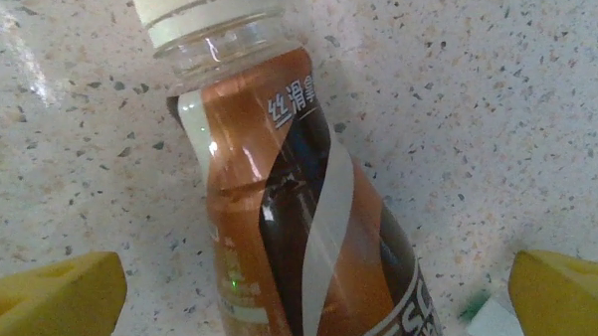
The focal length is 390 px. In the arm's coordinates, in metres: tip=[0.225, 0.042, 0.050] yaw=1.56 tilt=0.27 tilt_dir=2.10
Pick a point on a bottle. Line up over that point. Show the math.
Bottle: at (320, 280)
Spot straight below the gripper: (315, 270)
Error right in the image ≈ -0.001 m
Error up in the image ≈ 0.004 m
Image right, in the arm's axes = (cos(yaw), sin(yaw)) = (cos(1.56), sin(1.56)) = (0.011, 1.000)
Image up, in the arm's axes = (-sin(yaw), cos(yaw)) = (-1.000, 0.011)
Move = error right * image right + error up * image up = -0.001 * (0.011, 1.000) + 0.004 * (-1.000, 0.011) = (-0.004, -0.001) m
Target = tip + move = (0.225, 0.042) + (-0.004, -0.001) = (0.221, 0.041) m
Distance to move = sqrt((-0.004)^2 + (-0.001)^2) = 0.004 m
Lined up before the move (within 0.02 m)? 0.004 < 0.02, so yes
